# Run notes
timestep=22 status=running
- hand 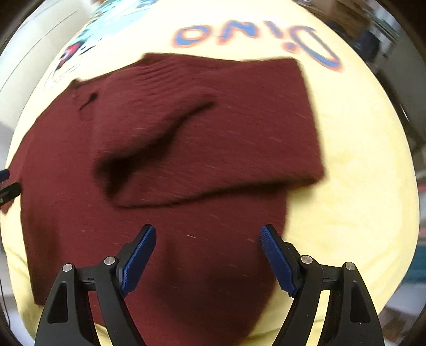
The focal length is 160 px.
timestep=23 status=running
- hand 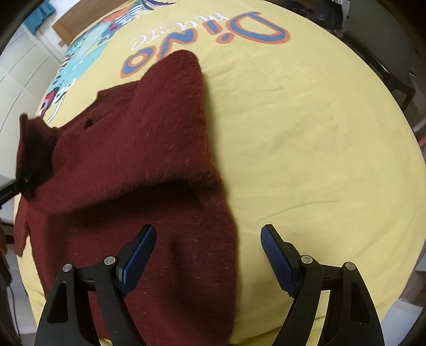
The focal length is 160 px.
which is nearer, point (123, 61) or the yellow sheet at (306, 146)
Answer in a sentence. Weighing point (123, 61) against the yellow sheet at (306, 146) for camera distance, the nearer is the yellow sheet at (306, 146).
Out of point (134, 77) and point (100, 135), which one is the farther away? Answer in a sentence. Of point (134, 77) and point (100, 135), the one farther from the camera is point (134, 77).
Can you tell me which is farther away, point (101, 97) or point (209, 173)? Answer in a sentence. Seen from the camera, of point (101, 97) and point (209, 173) the further one is point (101, 97).
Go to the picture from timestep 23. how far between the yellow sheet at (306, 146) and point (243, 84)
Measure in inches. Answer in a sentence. Taking depth into account, the yellow sheet at (306, 146) and point (243, 84) are 4.2 inches apart.
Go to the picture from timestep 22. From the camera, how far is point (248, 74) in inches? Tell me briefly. The distance from the camera to point (248, 74) is 6.1 inches.
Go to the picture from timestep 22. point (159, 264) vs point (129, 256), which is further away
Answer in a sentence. Between point (159, 264) and point (129, 256), the one lying at greater depth is point (159, 264).
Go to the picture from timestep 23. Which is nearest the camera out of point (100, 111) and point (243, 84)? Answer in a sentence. Of point (100, 111) and point (243, 84), the shallower in depth is point (243, 84).
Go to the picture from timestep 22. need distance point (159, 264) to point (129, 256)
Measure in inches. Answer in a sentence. The real-world distance between point (159, 264) and point (129, 256) is approximately 3.0 inches.
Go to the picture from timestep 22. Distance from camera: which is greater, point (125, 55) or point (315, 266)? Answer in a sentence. When point (125, 55) and point (315, 266) are compared by camera distance, the farther is point (125, 55).
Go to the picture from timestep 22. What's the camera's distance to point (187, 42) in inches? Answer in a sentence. The estimated depth of point (187, 42) from the camera is 8.3 inches.
